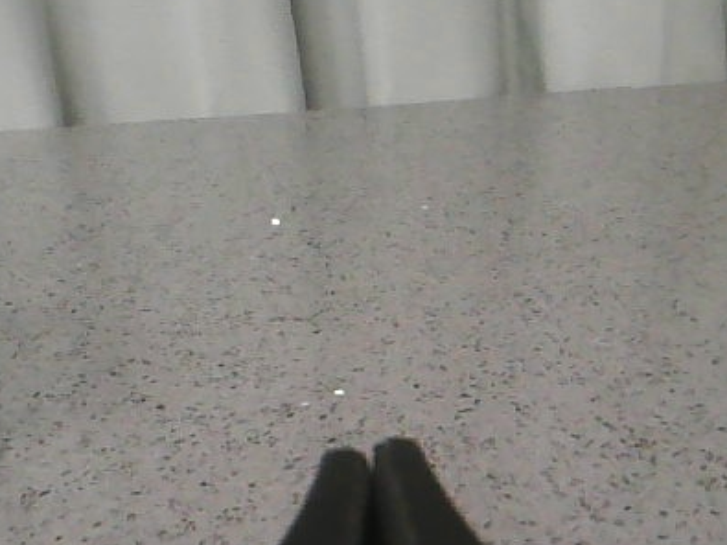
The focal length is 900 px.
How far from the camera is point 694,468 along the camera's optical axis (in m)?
0.246

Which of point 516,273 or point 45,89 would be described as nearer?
point 516,273

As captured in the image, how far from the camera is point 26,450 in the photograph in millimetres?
277

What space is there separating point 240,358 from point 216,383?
0.057 ft

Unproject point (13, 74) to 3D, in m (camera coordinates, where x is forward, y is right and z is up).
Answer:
(0.603, -0.232, 0.131)

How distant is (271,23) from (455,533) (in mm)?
549

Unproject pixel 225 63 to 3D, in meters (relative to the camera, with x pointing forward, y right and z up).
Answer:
(0.613, -0.094, 0.142)

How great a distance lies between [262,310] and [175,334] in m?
0.035

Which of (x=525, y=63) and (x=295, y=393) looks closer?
(x=295, y=393)

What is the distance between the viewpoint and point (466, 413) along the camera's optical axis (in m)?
0.278

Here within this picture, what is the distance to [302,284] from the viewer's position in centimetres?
37.1

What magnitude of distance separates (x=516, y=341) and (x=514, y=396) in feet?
0.116

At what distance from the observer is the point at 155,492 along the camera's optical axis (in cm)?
25.5

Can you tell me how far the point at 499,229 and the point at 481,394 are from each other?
5.42 inches

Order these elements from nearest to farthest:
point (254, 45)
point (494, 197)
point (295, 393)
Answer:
point (295, 393), point (494, 197), point (254, 45)

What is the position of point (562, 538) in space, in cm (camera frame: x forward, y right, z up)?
(22.6, 5.0, -6.6)

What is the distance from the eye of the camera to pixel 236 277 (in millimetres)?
381

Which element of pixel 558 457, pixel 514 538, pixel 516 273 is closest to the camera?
pixel 514 538

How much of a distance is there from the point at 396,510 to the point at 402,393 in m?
0.197

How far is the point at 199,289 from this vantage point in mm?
372

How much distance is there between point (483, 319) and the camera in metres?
0.332

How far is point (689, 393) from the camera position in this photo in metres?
0.280
